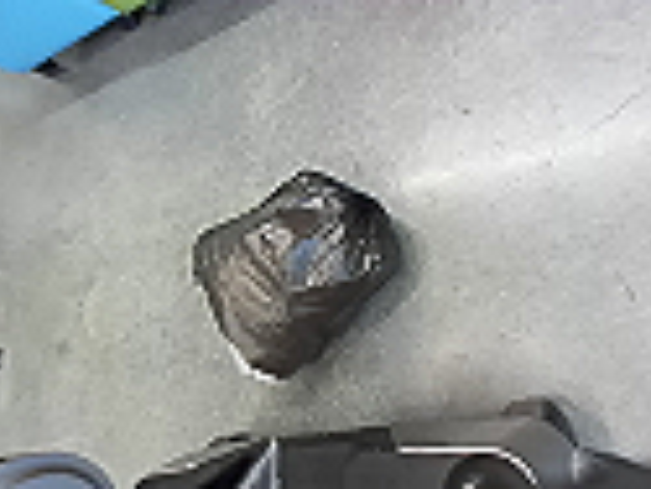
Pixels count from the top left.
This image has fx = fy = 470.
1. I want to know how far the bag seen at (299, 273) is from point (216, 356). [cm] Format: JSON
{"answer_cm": 45.8}
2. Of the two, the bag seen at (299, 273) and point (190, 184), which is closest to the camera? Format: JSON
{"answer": "bag seen at (299, 273)"}
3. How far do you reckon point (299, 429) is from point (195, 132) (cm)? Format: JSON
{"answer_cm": 80.3}
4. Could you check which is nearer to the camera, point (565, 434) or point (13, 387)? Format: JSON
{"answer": "point (565, 434)"}
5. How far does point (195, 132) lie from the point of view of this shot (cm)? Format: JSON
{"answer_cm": 127.9}
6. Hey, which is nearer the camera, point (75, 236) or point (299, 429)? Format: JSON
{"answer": "point (299, 429)"}
